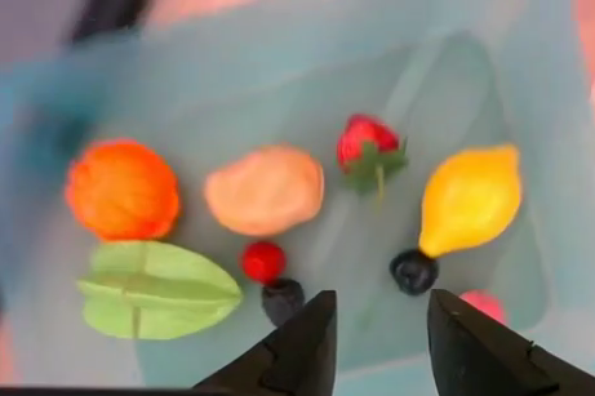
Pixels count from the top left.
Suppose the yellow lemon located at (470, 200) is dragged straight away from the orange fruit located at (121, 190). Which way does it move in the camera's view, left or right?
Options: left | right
right

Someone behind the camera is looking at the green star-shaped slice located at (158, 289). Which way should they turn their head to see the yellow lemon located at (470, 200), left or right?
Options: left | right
right

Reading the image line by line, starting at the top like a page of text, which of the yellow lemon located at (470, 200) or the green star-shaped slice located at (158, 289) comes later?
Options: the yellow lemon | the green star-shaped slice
the green star-shaped slice

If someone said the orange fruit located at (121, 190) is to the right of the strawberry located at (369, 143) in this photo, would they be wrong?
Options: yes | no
yes

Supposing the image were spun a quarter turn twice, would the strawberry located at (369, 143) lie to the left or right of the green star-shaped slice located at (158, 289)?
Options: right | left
left

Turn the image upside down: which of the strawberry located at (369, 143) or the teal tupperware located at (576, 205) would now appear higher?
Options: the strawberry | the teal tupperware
the teal tupperware

